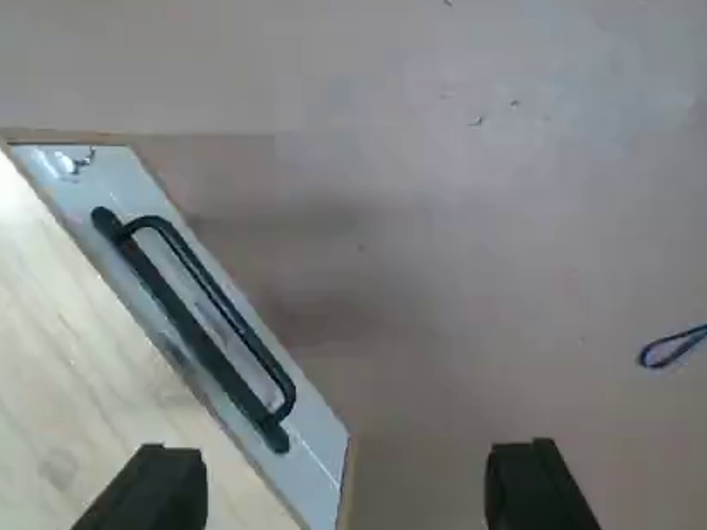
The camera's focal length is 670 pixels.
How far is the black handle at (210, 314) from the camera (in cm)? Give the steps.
Physical size ≈ 3.9 cm
Edge pixels: (182, 337), (230, 300)
Size in pixels = √((230 - 182)² + (337 - 300)²) = 61 px
Depth = focal length × physical size / size in pixels = 670 × 3.9 / 61 = 42.8 cm
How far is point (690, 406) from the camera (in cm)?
61.6
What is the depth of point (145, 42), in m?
0.57
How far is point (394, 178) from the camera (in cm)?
58.7
